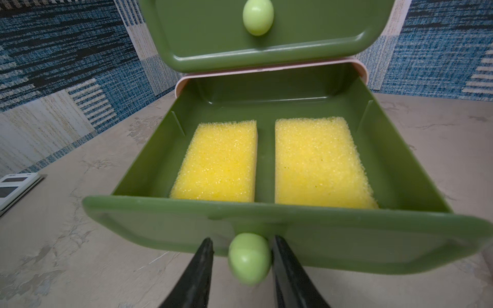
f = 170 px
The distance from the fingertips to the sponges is 8.7 centimeters.
